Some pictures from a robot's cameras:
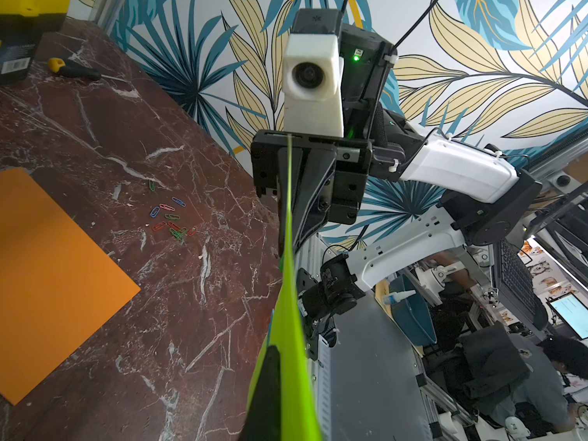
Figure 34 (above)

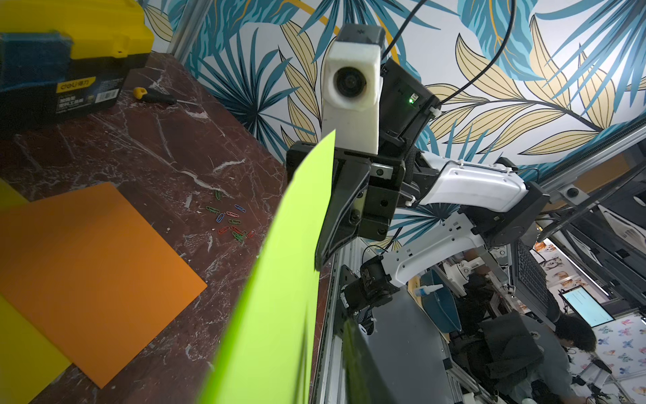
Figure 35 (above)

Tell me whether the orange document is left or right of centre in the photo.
Left.
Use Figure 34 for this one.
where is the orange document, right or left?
Left.
